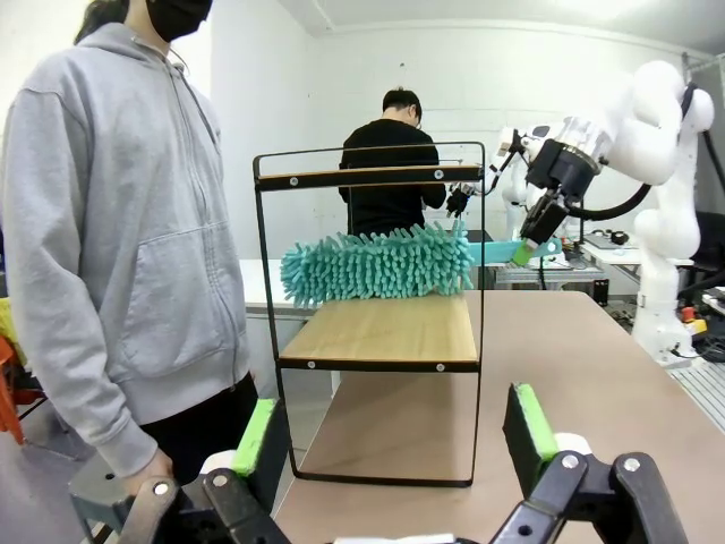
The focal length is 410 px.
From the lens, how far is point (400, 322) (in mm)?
483

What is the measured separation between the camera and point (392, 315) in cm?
50.8

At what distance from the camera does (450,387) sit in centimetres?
63.9

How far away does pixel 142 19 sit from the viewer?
48.2cm

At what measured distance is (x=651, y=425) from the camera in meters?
0.460

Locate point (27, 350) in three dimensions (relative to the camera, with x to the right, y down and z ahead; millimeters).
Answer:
(-366, 79, 336)

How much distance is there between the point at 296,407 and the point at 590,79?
11.936 ft

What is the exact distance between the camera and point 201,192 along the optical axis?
59.8 cm

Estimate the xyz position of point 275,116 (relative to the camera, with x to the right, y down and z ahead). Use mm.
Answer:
(-618, -1148, 2715)

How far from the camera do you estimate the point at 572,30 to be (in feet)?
9.717

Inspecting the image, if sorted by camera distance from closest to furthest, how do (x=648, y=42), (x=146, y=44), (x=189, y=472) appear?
(x=146, y=44)
(x=189, y=472)
(x=648, y=42)

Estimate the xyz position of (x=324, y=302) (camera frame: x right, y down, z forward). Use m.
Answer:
(-0.057, 0.035, 0.607)

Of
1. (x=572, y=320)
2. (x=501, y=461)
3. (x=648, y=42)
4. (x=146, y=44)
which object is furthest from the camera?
(x=648, y=42)

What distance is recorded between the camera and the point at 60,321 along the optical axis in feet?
1.165

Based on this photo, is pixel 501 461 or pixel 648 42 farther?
pixel 648 42

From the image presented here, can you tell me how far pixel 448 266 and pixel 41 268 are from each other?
1.650ft

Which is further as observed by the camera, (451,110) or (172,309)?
(451,110)

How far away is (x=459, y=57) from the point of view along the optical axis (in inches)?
127.68

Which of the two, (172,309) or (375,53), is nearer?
(172,309)

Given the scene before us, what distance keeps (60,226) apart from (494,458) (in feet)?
1.869

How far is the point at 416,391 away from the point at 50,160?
604 millimetres

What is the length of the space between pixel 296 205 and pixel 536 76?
242.5cm

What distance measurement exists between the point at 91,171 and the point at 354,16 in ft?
11.324
